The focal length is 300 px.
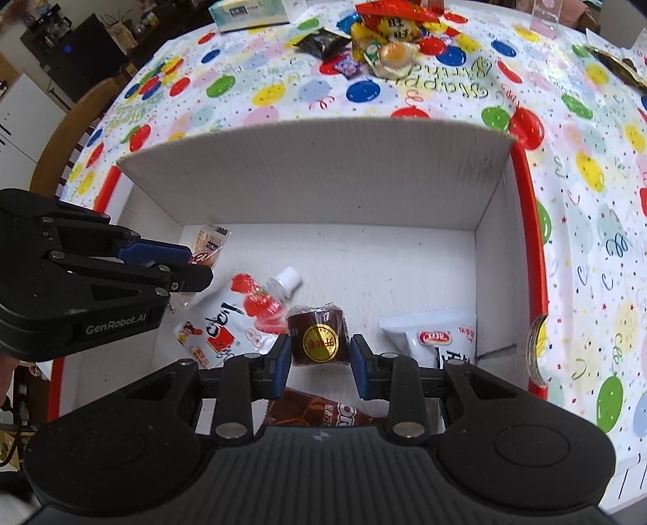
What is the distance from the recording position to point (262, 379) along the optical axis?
9.1 cm

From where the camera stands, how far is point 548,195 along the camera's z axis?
207 mm

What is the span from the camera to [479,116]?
0.250 m

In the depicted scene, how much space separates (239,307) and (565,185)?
0.304m

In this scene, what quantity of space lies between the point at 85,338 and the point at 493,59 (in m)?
0.451

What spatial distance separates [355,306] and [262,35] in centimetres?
47.6

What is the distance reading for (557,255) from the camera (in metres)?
0.192

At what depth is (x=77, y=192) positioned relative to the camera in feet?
1.199

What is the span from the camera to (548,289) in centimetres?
18.7

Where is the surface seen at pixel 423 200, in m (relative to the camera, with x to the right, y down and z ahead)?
(0.070, -0.047, 0.195)

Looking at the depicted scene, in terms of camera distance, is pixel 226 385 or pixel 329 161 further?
pixel 329 161

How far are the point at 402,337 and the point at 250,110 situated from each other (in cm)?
30.4

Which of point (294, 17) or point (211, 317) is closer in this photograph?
point (211, 317)

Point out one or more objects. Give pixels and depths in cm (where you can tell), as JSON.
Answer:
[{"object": "box", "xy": [307, 169], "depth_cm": 18.5}, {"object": "balloon tablecloth", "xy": [586, 169]}, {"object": "dark brown wrapped cake", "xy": [316, 336], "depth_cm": 14.0}, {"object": "white packet", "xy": [436, 336], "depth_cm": 16.2}, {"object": "strawberry drink pouch", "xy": [235, 318], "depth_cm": 20.2}]

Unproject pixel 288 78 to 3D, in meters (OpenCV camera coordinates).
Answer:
(-0.041, -0.244, 0.329)

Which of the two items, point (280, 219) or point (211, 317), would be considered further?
point (280, 219)

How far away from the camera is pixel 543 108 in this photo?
235 millimetres

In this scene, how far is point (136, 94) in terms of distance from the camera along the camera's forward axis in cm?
43.1
